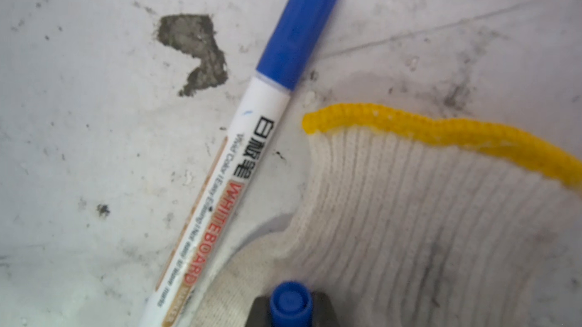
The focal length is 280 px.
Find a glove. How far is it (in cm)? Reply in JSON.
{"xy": [434, 211], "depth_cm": 7.9}
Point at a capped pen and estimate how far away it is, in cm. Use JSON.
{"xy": [239, 154], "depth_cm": 8.8}
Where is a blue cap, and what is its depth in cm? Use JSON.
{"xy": [288, 323], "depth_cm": 7.7}
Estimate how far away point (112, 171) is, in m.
0.11
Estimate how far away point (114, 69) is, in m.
0.11
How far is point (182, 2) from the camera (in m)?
0.10
